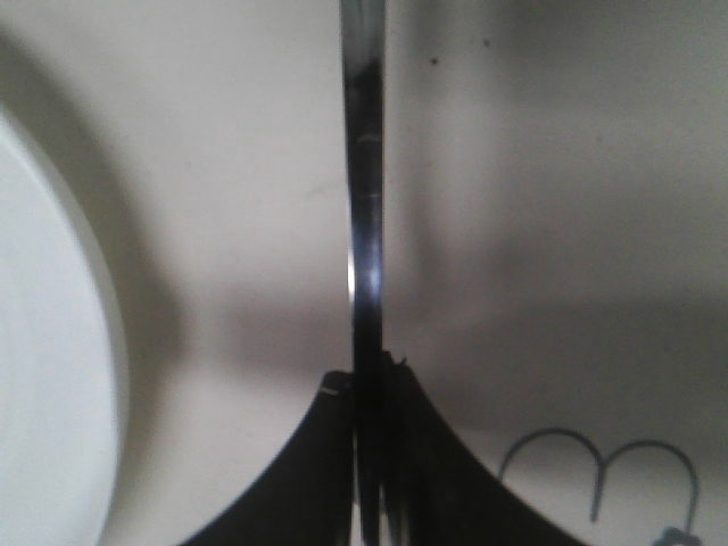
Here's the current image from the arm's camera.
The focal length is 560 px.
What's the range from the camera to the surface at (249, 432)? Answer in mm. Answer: 151 mm
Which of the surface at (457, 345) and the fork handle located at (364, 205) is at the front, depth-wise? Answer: The fork handle located at (364, 205)
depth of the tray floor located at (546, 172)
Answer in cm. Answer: 13.3 cm
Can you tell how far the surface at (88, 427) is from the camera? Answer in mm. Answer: 150 mm
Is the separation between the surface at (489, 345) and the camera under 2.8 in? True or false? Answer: False
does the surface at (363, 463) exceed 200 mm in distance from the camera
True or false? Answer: False
